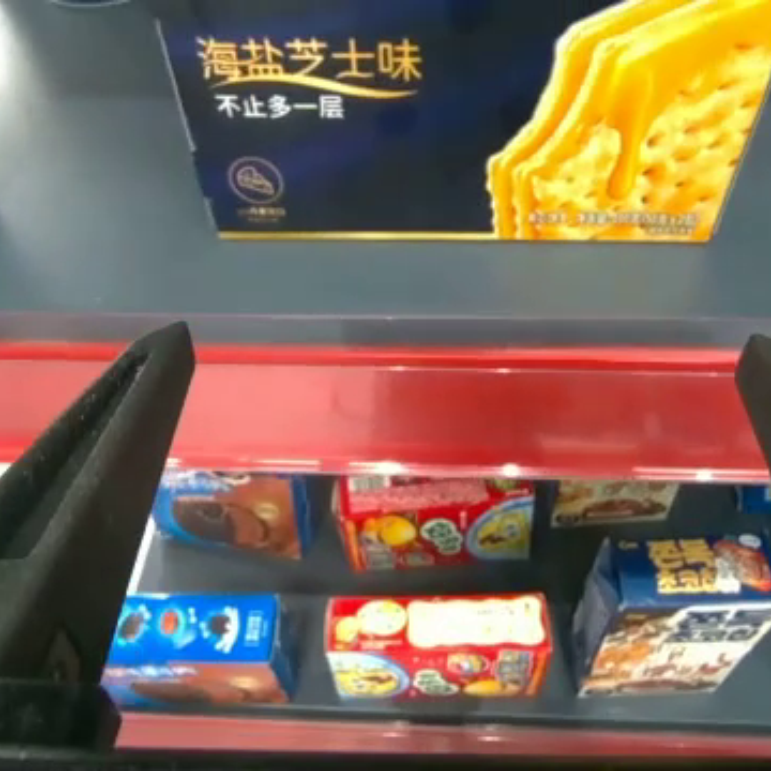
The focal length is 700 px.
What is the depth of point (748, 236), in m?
0.214
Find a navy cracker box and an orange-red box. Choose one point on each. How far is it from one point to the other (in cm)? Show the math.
Navy cracker box: at (401, 118), depth ≈ 18.3 cm
Orange-red box: at (416, 645), depth ≈ 43.5 cm
Difference across the image ≈ 22.8 cm
Depth difference = 43.5 - 18.3 = 25.2 cm
Distance = sqrt(difference across the image^2 + depth difference^2) = sqrt(22.8^2 + 25.2^2) = 34.0 cm
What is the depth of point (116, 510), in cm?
9.5
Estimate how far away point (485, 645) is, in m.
0.435
